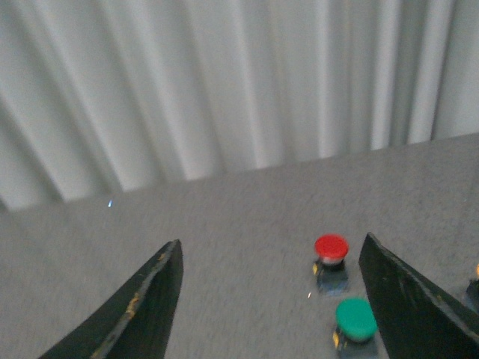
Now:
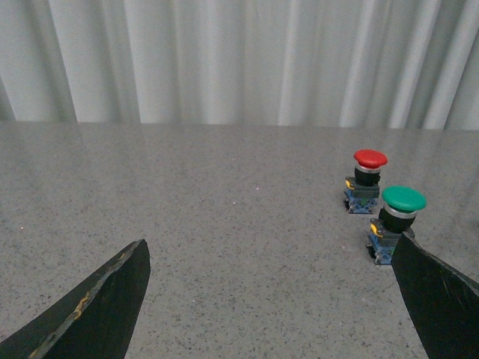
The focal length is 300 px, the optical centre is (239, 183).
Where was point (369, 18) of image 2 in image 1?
[326, 53]
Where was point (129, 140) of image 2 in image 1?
[112, 220]
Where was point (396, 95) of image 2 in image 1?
[372, 118]
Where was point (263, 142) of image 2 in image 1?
[241, 198]
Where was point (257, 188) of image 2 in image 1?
[233, 272]
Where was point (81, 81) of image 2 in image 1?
[59, 165]
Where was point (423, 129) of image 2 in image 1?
[408, 145]
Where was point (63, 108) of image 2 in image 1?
[50, 187]
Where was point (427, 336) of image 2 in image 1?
on the gripper
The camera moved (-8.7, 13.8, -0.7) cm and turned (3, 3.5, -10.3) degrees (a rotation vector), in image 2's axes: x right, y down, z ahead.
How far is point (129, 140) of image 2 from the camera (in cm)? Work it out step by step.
In image 1: (112, 220)
Lens distortion: small
Corrected for the turn = (112, 220) rotated by (-3, -3.5, 10.3) degrees = (83, 211)
Parallax in y = 211 − 140 = 71 px
Pixels from centre = 211 − 183 = 28 px
Depth = (focal length × move down − pixels from centre × move ahead) / parallax = (300 × 13.8 − 28 × (-0.7)) / 71 = (4140 − (-19.6)) / 71 = 4159.6 / 71 = 58.6 cm
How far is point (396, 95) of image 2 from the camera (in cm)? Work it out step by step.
In image 1: (372, 118)
Lens distortion: small
Corrected for the turn = (372, 118) rotated by (-3, -3.5, 10.3) degrees = (357, 158)
Parallax in y = 158 − 95 = 63 px
Pixels from centre = 158 − 183 = -25 px
Depth = (focal length × move down − pixels from centre × move ahead) / parallax = (300 × 13.8 − (-25) × (-0.7)) / 63 = (4140 − 17.5) / 63 = 4122.5 / 63 = 65.4 cm
